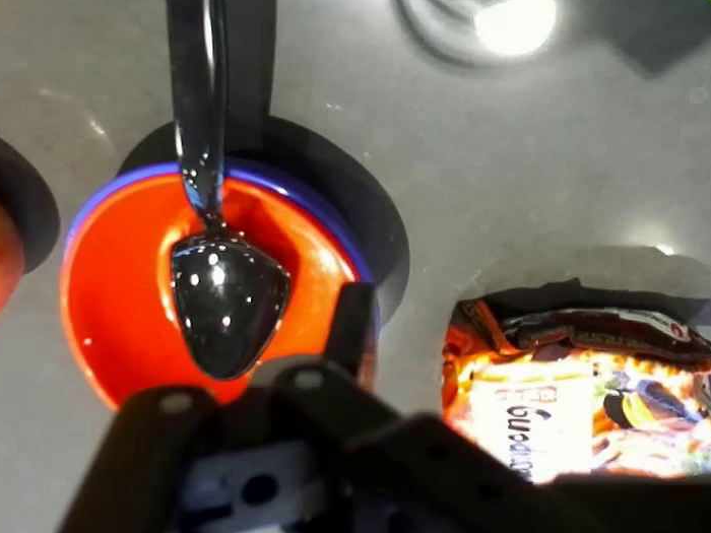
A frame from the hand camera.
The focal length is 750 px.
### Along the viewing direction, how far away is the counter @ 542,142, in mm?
309 millimetres

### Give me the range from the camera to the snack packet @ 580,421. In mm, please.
332 millimetres

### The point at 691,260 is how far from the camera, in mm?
325 millimetres

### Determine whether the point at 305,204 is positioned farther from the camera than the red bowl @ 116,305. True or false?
false

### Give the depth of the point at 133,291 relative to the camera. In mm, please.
360 millimetres

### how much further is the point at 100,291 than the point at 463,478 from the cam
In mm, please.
260 millimetres

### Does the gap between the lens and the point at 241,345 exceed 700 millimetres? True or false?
false

